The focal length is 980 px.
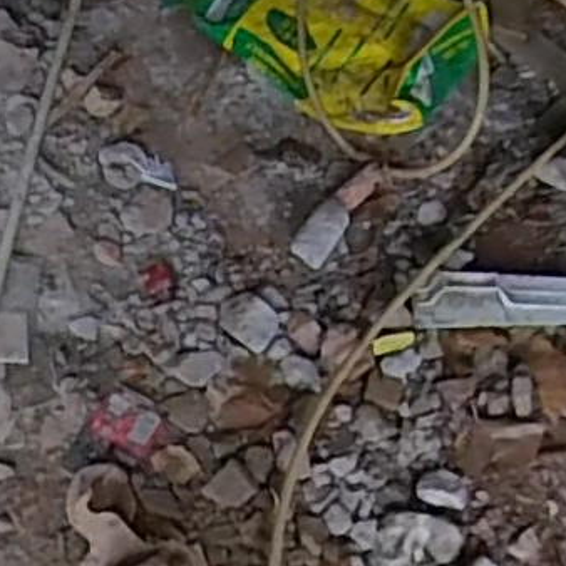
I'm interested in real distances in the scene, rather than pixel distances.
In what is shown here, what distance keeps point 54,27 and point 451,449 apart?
107.1cm

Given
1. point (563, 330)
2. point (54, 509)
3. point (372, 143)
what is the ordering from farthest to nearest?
point (372, 143)
point (563, 330)
point (54, 509)

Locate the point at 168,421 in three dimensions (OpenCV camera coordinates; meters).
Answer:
(-0.170, 0.204, 1.446)

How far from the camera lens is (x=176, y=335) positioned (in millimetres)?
1530

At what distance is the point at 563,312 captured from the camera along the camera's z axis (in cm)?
162.1

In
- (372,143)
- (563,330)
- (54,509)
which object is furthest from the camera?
(372,143)

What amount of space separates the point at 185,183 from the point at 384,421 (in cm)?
54.5

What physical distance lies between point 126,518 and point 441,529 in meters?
0.436

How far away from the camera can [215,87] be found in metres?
1.863

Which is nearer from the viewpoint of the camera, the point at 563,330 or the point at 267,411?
the point at 267,411

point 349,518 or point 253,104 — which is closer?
point 349,518

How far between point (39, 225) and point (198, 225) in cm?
27.0

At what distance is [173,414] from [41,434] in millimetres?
195

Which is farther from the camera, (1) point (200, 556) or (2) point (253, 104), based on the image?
(2) point (253, 104)

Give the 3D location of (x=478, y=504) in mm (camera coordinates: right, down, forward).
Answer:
(279, 319, 1458)

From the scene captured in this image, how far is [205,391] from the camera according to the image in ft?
4.824

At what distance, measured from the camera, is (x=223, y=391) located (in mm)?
1470

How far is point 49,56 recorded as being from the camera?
1790mm

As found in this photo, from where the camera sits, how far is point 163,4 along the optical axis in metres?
1.935

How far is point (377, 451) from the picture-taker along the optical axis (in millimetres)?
1474

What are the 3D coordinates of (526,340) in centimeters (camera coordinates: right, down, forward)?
(38.1, 9.0, 158.3)

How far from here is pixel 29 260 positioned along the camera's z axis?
1566 mm

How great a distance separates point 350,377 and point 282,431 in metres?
0.140
